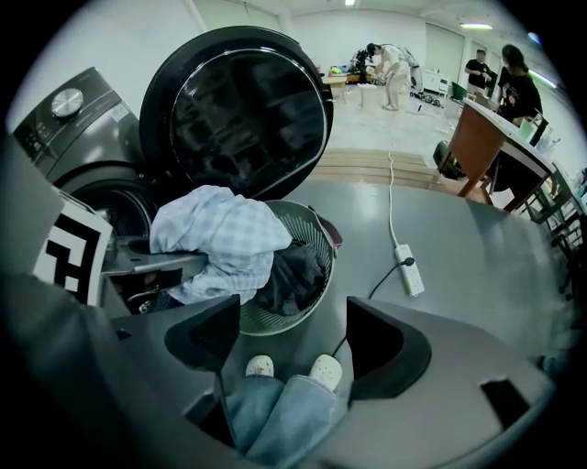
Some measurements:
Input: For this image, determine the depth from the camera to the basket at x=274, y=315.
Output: 40.3cm or so.
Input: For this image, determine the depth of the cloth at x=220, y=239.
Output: 15.3cm or so.
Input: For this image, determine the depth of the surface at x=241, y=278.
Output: 17.3cm or so.
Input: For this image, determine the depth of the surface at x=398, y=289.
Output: 43.3cm or so.
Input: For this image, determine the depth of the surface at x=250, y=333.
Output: 23.6cm or so.
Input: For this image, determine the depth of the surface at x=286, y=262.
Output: 44.8cm or so.
